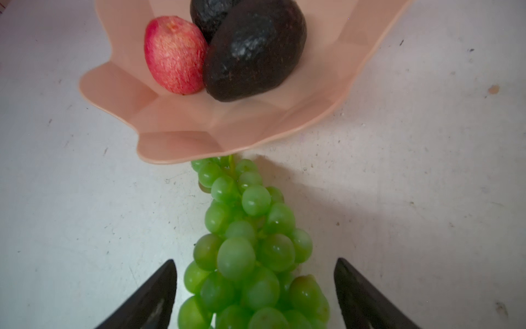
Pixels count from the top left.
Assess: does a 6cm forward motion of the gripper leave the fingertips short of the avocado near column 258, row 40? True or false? true
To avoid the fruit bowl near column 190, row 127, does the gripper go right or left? right
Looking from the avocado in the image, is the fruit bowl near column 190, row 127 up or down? down
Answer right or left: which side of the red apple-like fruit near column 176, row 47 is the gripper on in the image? right
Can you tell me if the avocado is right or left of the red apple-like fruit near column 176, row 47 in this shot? right
